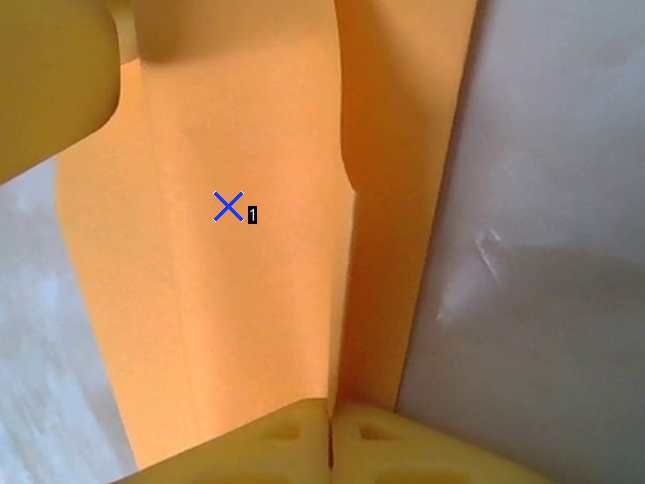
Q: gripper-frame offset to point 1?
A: left: 0.6 inches, up: 1.1 inches, forward: 0.8 inches
